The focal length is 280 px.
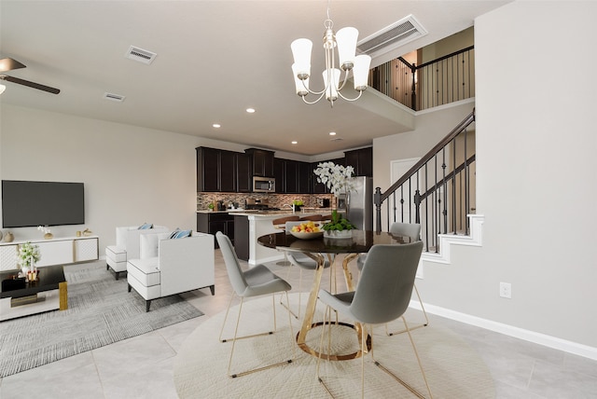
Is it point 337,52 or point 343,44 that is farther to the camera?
point 337,52

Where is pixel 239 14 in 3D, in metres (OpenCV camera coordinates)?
(-0.52, -1.62, 2.41)

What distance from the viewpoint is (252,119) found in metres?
5.48

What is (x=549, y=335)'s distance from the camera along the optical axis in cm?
225

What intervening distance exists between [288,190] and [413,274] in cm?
718

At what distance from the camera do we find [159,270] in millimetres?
3027

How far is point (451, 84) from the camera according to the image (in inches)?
229

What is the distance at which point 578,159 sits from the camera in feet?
7.04

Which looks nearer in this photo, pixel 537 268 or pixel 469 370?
pixel 469 370

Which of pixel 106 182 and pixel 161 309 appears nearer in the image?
pixel 161 309

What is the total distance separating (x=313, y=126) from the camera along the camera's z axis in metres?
5.92

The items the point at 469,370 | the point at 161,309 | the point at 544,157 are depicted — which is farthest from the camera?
the point at 161,309

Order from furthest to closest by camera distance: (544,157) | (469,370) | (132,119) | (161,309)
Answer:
(132,119)
(161,309)
(544,157)
(469,370)

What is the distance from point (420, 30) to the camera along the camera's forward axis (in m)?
2.72

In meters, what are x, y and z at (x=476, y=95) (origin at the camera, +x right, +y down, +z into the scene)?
(1.73, -1.01, 2.68)

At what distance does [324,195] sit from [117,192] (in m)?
5.77

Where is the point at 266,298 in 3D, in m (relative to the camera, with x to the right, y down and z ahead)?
(-0.39, 1.20, 3.34)

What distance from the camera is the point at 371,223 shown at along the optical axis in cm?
681

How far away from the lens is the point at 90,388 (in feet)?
5.78

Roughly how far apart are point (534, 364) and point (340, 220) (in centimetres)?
172

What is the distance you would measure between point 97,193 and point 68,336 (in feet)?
12.7

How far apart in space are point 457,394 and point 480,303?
119 cm

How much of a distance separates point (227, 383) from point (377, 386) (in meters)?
0.96
